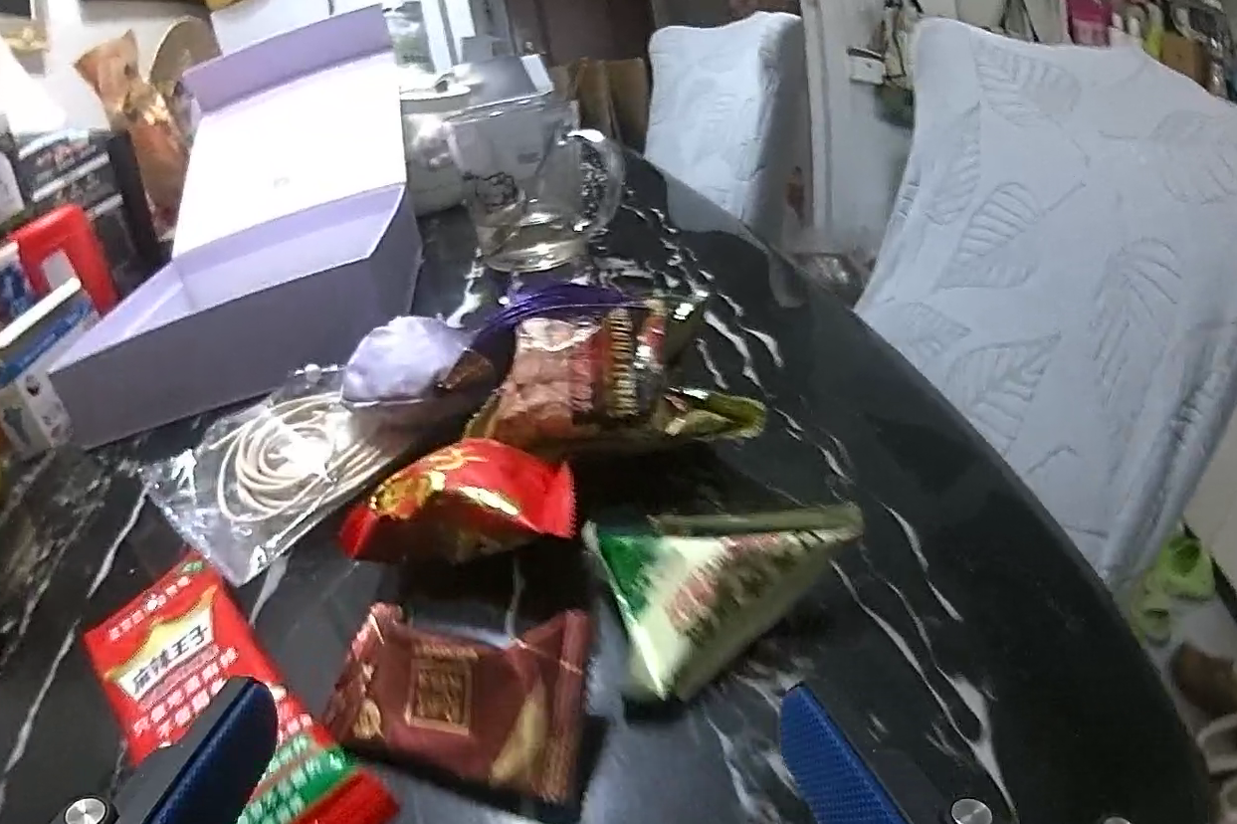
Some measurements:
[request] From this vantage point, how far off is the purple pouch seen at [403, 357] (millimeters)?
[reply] About 220 mm
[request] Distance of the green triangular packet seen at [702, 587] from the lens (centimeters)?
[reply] About 13.4 cm
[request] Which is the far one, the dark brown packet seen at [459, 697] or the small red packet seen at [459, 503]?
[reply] The small red packet
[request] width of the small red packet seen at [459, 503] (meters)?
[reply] About 0.033 m
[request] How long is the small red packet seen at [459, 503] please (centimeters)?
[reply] About 6.8 cm
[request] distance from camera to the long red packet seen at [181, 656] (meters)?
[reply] About 0.159 m
